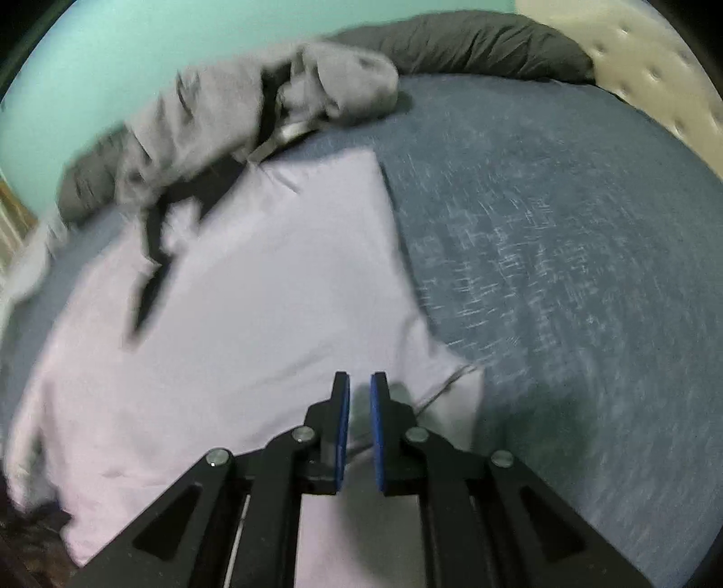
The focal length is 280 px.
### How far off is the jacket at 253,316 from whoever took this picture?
174 millimeters.

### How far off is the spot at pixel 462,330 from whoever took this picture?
153 millimeters.

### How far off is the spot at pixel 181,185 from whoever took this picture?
336 millimeters.

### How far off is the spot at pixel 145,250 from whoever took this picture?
293 millimeters.

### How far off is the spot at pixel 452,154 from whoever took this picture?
259 millimeters.

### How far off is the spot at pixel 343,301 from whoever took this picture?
160 millimeters.

